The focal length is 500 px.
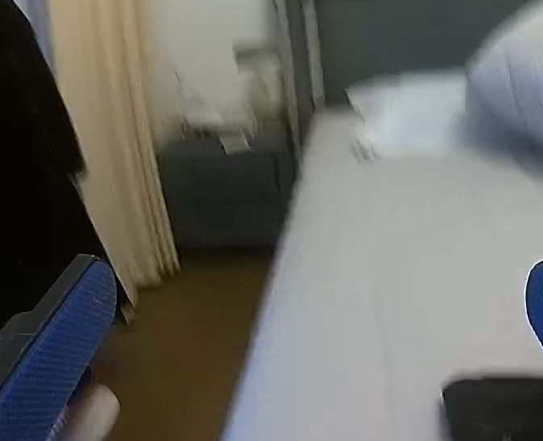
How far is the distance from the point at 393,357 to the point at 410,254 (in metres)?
0.24

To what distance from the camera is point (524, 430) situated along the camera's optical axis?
0.39m

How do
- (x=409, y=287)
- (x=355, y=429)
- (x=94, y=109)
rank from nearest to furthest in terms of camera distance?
(x=355, y=429) < (x=409, y=287) < (x=94, y=109)

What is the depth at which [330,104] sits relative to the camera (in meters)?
1.90

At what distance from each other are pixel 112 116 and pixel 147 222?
419 mm

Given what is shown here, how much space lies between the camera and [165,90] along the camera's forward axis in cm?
206.6

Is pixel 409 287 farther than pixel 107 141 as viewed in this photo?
No

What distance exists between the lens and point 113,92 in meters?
1.61

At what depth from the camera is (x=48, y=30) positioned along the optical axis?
1.25 m

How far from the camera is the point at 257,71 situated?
2.01 metres

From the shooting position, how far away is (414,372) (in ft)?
1.66

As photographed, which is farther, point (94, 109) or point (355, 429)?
point (94, 109)

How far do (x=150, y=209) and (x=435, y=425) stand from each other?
153.1 cm

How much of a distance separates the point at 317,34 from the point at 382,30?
9.88 inches

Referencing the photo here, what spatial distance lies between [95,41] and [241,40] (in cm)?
67.8

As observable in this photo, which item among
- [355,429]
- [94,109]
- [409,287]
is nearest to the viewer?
[355,429]

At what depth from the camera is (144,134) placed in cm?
178.4

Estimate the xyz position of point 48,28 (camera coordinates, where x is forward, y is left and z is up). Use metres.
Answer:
(1.246, 0.640, 0.505)

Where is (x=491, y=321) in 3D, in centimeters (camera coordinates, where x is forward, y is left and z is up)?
(54.9, -25.3, -12.8)

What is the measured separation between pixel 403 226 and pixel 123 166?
1.15 meters

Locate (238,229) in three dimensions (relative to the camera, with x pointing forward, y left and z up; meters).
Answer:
(1.837, 0.121, -0.034)

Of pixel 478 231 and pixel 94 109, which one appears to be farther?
pixel 94 109

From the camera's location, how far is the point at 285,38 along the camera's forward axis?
1.87 meters
